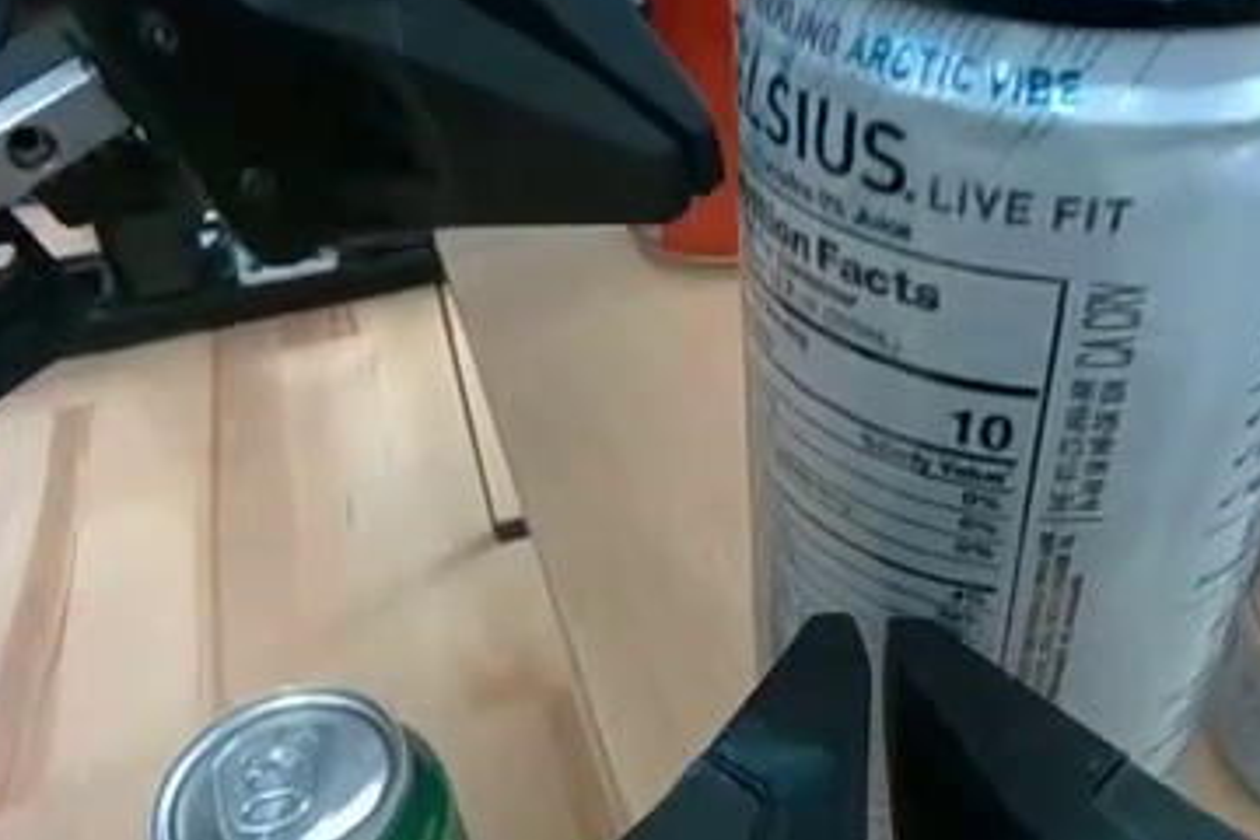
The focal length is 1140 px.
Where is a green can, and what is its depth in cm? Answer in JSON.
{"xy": [309, 817], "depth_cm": 23.2}
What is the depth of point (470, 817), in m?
0.372
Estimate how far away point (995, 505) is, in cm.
9.9
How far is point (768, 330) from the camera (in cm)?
10.4
